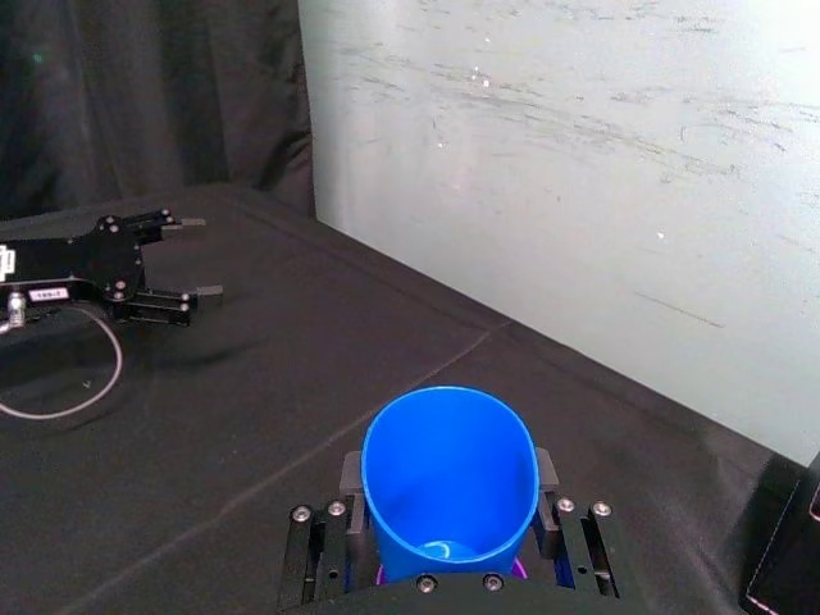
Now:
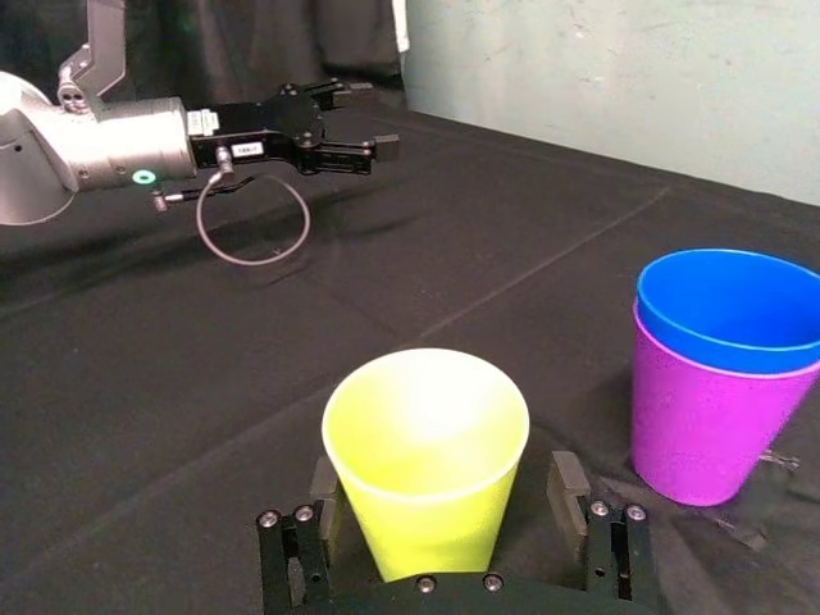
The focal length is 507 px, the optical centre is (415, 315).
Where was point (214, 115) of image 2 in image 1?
[11, 254]
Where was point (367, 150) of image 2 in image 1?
[185, 304]
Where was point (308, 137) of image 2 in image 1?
[120, 289]
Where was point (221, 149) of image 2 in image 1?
[15, 295]
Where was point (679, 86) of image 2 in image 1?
[521, 209]
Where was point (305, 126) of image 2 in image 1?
[119, 273]
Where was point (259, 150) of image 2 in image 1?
[63, 295]
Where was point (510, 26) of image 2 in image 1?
[381, 122]
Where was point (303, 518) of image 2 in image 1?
on the gripper
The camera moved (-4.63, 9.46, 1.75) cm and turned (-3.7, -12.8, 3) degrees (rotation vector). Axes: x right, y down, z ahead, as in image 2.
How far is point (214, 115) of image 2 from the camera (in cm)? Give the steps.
Match in image 1: (11, 254)
Lens distortion: small
Without the rotation = (11, 254) rotated by (3.7, 12.8, -3) degrees = (165, 247)
Parallax in y = 247 - 115 = 132 px
Pixels from centre = 247 - 315 = -68 px
Depth = (focal length × move down - pixels from centre × move ahead) / parallax = (507 × 9.46 - (-68) × 1.75) / 132 = (4796.22 - (-119)) / 132 = 4915.22 / 132 = 37.2 cm
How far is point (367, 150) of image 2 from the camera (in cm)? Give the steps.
Match in image 1: (185, 304)
Lens distortion: small
Without the rotation = (185, 304) rotated by (3.7, 12.8, -3) degrees = (309, 281)
Parallax in y = 281 - 150 = 131 px
Pixels from centre = 281 - 315 = -34 px
Depth = (focal length × move down - pixels from centre × move ahead) / parallax = (507 × 9.46 - (-34) × 1.75) / 131 = (4796.22 - (-59.5)) / 131 = 4855.72 / 131 = 37.1 cm
